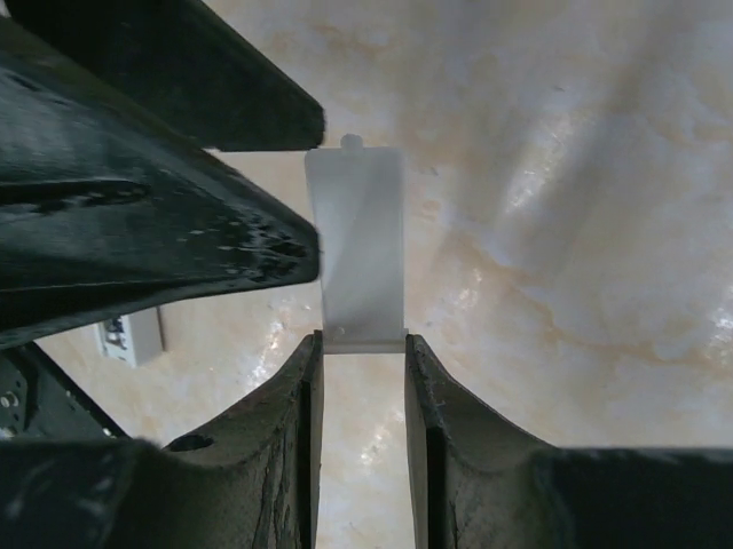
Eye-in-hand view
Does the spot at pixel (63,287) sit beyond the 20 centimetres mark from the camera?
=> no
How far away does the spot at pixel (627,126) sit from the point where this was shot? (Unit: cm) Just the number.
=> 14.7
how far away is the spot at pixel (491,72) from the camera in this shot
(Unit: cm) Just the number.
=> 16.2
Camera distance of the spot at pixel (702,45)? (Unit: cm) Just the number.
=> 13.2
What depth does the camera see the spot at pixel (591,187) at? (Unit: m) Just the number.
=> 0.157
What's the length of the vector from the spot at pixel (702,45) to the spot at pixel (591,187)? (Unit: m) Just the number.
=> 0.047
